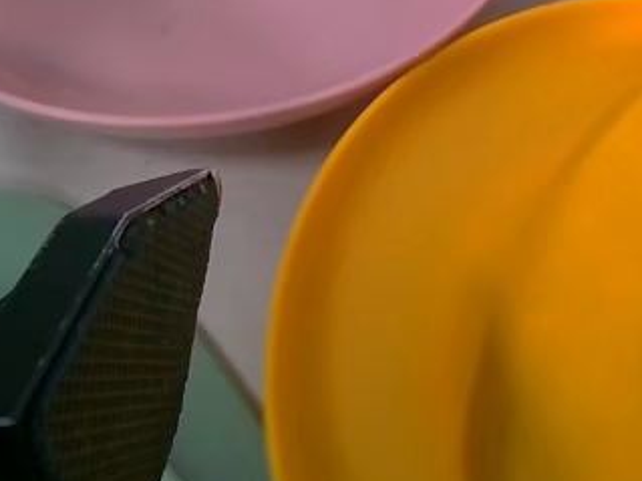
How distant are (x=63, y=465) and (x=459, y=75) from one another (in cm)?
15.6

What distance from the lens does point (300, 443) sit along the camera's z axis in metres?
0.15

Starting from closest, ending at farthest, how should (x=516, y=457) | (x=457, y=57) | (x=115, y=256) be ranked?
(x=115, y=256), (x=516, y=457), (x=457, y=57)

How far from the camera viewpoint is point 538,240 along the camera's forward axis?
18.7cm

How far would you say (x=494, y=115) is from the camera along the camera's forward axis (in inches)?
7.89

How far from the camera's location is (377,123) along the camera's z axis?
0.19 m

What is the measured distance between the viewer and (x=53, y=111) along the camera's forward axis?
19.0cm

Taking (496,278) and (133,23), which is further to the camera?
(133,23)

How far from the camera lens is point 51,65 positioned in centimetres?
22.0

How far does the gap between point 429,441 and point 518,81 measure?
0.10 metres

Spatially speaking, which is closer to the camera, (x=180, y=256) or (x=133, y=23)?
(x=180, y=256)

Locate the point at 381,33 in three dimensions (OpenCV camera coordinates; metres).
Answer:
(0.017, -0.059, 0.220)

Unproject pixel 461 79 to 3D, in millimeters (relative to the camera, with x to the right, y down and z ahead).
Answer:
(36, -41, 199)

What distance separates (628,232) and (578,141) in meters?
0.03

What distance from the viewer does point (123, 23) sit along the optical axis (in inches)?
9.08

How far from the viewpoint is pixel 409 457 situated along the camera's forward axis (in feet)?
0.53

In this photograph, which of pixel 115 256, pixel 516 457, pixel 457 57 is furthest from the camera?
pixel 457 57

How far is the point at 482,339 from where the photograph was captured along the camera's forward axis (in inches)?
6.93

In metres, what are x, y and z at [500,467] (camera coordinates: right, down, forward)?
(0.036, 0.046, 0.163)

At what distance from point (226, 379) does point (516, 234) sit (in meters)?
0.07

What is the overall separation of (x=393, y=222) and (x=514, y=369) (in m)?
0.04

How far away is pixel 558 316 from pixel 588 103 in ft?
0.20

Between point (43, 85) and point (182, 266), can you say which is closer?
point (182, 266)
